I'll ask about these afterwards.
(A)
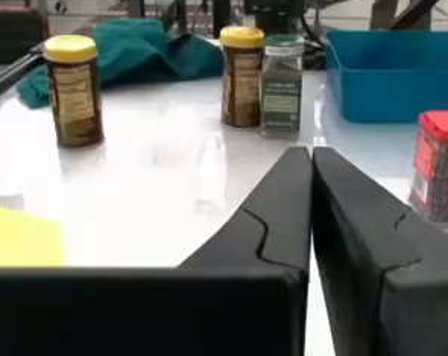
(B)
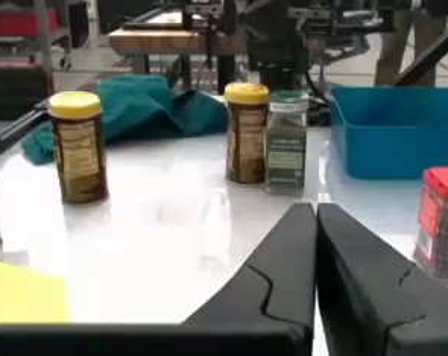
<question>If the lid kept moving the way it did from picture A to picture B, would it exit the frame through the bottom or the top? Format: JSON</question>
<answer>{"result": "the bottom"}</answer>
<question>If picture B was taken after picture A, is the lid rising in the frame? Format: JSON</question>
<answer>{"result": "no"}</answer>
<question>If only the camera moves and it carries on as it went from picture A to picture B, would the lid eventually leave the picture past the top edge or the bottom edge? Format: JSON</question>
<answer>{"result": "the bottom edge"}</answer>
